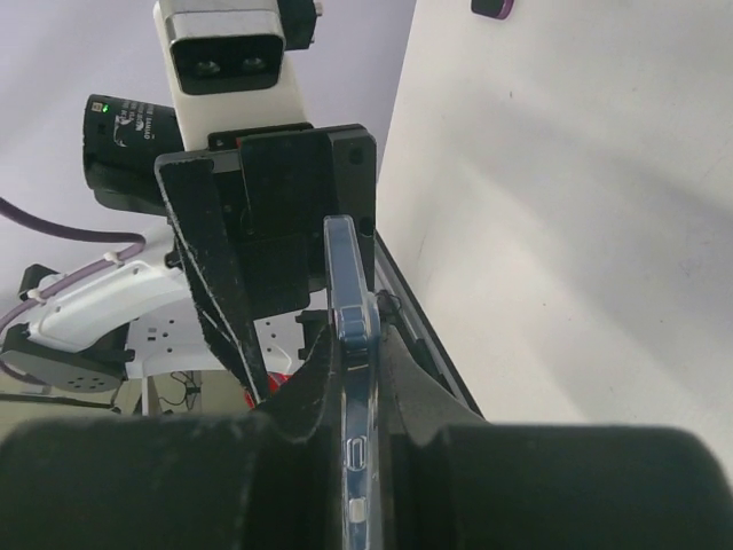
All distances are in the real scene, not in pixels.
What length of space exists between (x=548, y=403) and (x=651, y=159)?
191mm

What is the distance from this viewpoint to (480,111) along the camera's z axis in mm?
444

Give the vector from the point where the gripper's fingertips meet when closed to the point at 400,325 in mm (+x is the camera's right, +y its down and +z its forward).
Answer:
(46, 43, 462)

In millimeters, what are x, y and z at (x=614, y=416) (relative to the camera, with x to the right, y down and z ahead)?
(162, 89, 291)

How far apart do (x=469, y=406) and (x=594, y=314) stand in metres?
0.195

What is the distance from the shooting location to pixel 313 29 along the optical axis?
180 mm

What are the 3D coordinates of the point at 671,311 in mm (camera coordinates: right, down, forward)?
(175, 17, 254)

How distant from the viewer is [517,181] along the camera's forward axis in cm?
38.8

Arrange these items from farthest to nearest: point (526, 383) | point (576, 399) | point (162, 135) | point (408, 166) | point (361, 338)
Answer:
point (408, 166) → point (526, 383) → point (576, 399) → point (162, 135) → point (361, 338)

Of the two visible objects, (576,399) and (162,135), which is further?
(576,399)

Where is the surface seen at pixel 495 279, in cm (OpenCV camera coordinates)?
(12.0, -0.2, 41.9)

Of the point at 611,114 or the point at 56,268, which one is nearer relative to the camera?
the point at 611,114

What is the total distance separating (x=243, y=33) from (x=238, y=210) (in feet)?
0.222

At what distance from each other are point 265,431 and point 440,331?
49.7cm

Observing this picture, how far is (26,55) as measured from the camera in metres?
0.578

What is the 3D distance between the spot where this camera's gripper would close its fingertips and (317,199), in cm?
8.5

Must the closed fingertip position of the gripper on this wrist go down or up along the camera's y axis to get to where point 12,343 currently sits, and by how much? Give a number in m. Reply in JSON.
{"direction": "down", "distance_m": 0.035}

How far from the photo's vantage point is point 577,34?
322 mm

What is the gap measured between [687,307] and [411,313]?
1.219 feet

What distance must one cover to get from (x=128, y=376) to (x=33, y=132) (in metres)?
0.417

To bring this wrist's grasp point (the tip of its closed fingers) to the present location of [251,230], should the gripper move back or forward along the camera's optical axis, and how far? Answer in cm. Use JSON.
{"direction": "forward", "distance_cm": 4.9}

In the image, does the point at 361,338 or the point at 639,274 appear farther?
the point at 639,274

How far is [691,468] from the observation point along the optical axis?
0.031m

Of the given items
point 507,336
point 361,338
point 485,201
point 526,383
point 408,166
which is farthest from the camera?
point 408,166

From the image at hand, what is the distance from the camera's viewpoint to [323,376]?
9.8cm

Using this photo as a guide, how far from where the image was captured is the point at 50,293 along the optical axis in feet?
1.278

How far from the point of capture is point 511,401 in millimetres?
393
